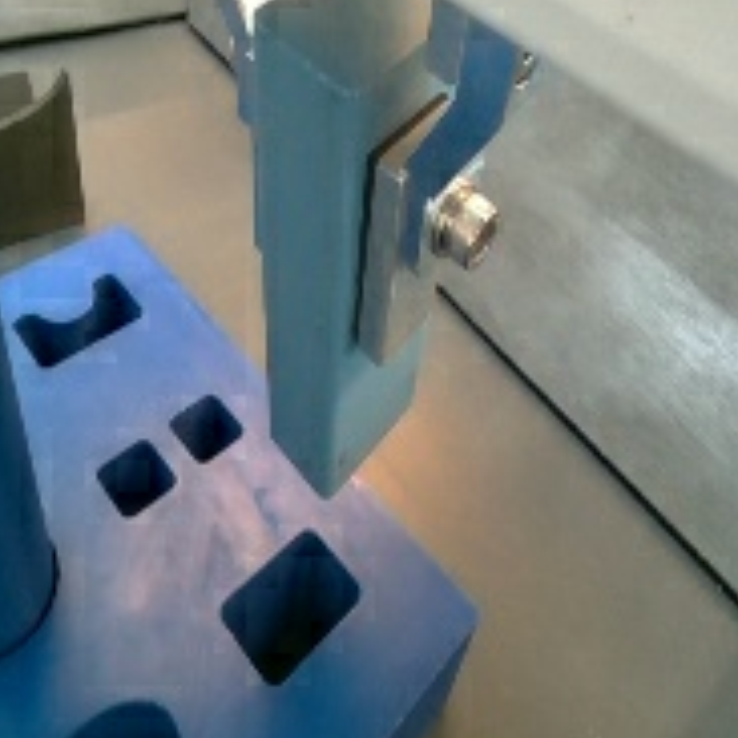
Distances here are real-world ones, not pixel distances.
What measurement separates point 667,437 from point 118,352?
26.9cm

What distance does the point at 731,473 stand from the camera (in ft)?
1.044

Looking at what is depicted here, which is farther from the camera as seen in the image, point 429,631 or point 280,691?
point 429,631

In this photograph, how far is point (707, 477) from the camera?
0.322 meters

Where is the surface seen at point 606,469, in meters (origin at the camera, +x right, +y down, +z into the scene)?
(0.125, 0.040, 0.347)

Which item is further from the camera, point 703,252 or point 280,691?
point 703,252

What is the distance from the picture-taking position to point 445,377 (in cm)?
36.9

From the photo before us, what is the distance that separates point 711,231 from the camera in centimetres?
34.9

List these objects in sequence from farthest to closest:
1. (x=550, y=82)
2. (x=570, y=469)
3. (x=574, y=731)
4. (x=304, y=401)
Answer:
1. (x=550, y=82)
2. (x=570, y=469)
3. (x=574, y=731)
4. (x=304, y=401)

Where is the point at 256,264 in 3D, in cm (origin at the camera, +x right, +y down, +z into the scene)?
(-7.3, -5.0, 40.3)

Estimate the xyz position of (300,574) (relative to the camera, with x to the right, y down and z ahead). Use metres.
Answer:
(-0.026, 0.059, 0.238)

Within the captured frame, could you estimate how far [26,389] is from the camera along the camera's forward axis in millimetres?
242

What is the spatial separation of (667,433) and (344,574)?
0.645ft

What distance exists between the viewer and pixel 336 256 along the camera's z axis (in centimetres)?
13.2

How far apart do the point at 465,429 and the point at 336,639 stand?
16.1 centimetres

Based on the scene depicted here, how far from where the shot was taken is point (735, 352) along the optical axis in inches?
12.99

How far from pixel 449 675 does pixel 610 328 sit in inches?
7.72

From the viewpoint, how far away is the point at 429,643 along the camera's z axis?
210 mm

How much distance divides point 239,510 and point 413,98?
5.51 inches

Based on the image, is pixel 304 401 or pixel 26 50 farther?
pixel 26 50

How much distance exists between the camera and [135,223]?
407 mm

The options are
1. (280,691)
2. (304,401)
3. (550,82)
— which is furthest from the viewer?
(550,82)

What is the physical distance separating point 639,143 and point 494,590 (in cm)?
21.5
